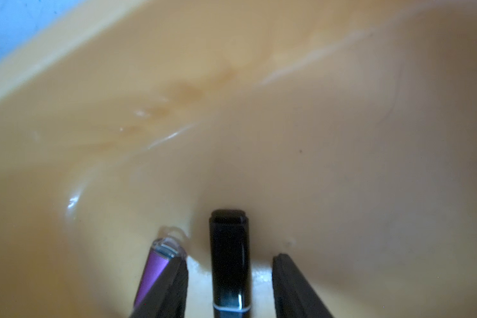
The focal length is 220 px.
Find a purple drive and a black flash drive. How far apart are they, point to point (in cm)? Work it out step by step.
Purple drive: pixel (166, 248), depth ≈ 10.2 cm
Black flash drive: pixel (230, 254), depth ≈ 9.3 cm
Offset across the image ≈ 3.0 cm
Depth offset = 10.2 - 9.3 = 0.9 cm
Straight-line distance = √(offset across the image² + depth offset²) = √(3.0² + 0.9²) = 3.1 cm
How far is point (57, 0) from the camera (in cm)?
10.4
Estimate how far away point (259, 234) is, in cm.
9.9
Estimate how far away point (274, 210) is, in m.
0.097
